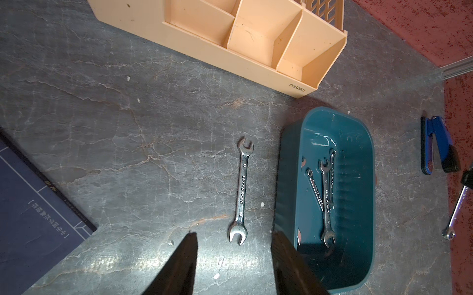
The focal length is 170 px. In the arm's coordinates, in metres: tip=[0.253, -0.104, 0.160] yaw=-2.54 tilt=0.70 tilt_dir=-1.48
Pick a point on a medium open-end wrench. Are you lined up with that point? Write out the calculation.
Medium open-end wrench: pixel (237, 228)
Spot straight below the gripper: (194, 198)
Error right in the picture ≈ 0.063 m
Error up in the picture ≈ -0.043 m
Picture right, in the arm's axes = (cos(yaw), sin(yaw)) = (cos(-2.54), sin(-2.54)) = (-0.824, -0.566)
Picture up, in the arm's axes = (-sin(yaw), cos(yaw)) = (0.566, -0.824)
Move = error right × picture right + error up × picture up = 0.063 × (-0.824, -0.566) + (-0.043) × (0.566, -0.824) = (-0.076, 0.000) m
Target = tip + move = (0.253, -0.104) + (-0.076, 0.000) = (0.177, -0.104) m
Distance to move = √((-0.076)² + 0.000²) = 0.076 m
Lined up (within 0.02 m)? 0.076 ≥ 0.02, so no
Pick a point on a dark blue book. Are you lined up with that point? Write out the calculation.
Dark blue book: pixel (45, 226)
Spot straight below the gripper: (194, 198)
Error right in the picture ≈ -0.151 m
Error up in the picture ≈ -0.015 m
Picture right, in the arm's axes = (cos(yaw), sin(yaw)) = (cos(-2.54), sin(-2.54)) = (-0.824, -0.566)
Picture up, in the arm's axes = (-sin(yaw), cos(yaw)) = (0.566, -0.824)
Move = error right × picture right + error up × picture up = -0.151 × (-0.824, -0.566) + (-0.015) × (0.566, -0.824) = (0.116, 0.098) m
Target = tip + move = (0.253, -0.104) + (0.116, 0.098) = (0.369, -0.006) m
Distance to move = √(0.116² + 0.098²) = 0.152 m
Lined up (within 0.02 m)? 0.152 ≥ 0.02, so no
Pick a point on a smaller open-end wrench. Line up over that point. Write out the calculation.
Smaller open-end wrench: pixel (329, 234)
Spot straight below the gripper: (194, 198)
Error right in the picture ≈ 0.243 m
Error up in the picture ≈ -0.074 m
Picture right, in the arm's axes = (cos(yaw), sin(yaw)) = (cos(-2.54), sin(-2.54)) = (-0.824, -0.566)
Picture up, in the arm's axes = (-sin(yaw), cos(yaw)) = (0.566, -0.824)
Move = error right × picture right + error up × picture up = 0.243 × (-0.824, -0.566) + (-0.074) × (0.566, -0.824) = (-0.242, -0.077) m
Target = tip + move = (0.253, -0.104) + (-0.242, -0.077) = (0.011, -0.181) m
Distance to move = √((-0.242)² + (-0.077)²) = 0.254 m
Already lined up (within 0.02 m)? 0.254 ≥ 0.02, so no
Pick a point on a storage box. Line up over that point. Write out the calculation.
Storage box: pixel (266, 40)
Spot straight below the gripper: (194, 198)
Error right in the picture ≈ 0.103 m
Error up in the picture ≈ 0.230 m
Picture right, in the arm's axes = (cos(yaw), sin(yaw)) = (cos(-2.54), sin(-2.54)) = (-0.824, -0.566)
Picture up, in the arm's axes = (-sin(yaw), cos(yaw)) = (0.566, -0.824)
Move = error right × picture right + error up × picture up = 0.103 × (-0.824, -0.566) + 0.230 × (0.566, -0.824) = (0.045, -0.248) m
Target = tip + move = (0.253, -0.104) + (0.045, -0.248) = (0.298, -0.352) m
Distance to move = √(0.045² + (-0.248)²) = 0.252 m
Already lined up (within 0.02 m)? 0.252 ≥ 0.02, so no
